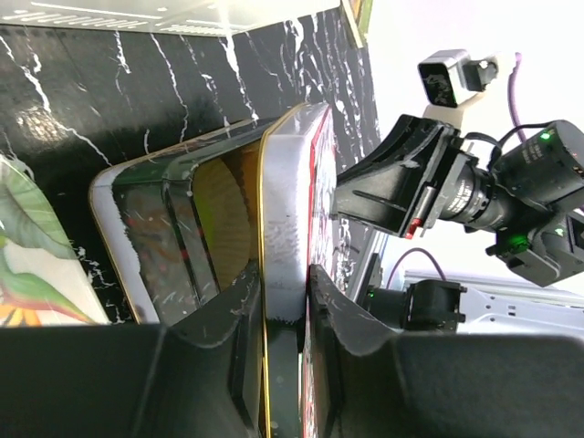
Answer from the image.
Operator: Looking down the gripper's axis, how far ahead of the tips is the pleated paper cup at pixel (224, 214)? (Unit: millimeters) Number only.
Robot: 26
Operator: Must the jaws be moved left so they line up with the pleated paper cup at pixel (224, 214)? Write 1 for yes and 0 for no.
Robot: 1
